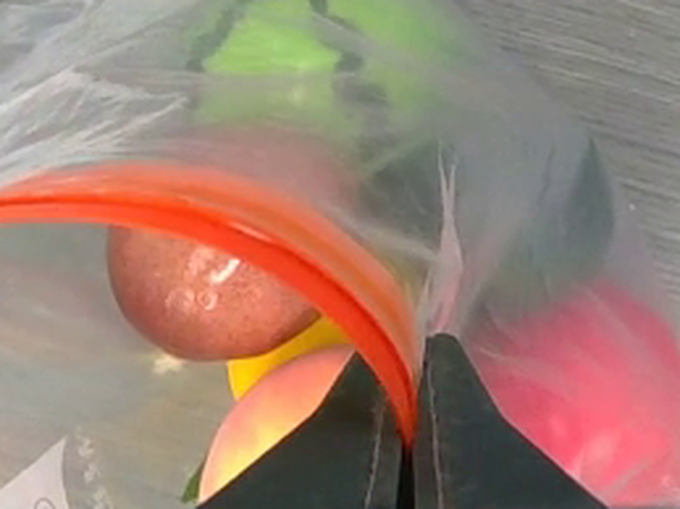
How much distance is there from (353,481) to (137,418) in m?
0.292

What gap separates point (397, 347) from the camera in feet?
0.401

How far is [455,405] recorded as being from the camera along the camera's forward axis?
0.363ft

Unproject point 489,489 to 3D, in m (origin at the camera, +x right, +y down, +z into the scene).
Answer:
(0.013, 0.020, 0.087)

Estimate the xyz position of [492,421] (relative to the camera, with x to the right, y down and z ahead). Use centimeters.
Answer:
(1.6, 1.7, 10.6)

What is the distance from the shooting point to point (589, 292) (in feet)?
1.141

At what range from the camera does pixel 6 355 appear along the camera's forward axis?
1.232 ft

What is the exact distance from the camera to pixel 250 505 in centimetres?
8.6

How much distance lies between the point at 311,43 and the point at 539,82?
0.081 m

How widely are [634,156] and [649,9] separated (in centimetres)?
5.2

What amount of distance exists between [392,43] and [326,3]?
2.7 centimetres

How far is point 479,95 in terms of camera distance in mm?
353

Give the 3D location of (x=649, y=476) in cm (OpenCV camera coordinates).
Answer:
(10.4, 7.5, 34.1)

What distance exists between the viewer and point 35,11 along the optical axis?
0.372 meters

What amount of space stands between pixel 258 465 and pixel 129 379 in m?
0.284

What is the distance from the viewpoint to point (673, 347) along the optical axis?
35.1 centimetres

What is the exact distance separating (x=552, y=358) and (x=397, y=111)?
9.9 cm

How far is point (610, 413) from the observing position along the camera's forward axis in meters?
0.336
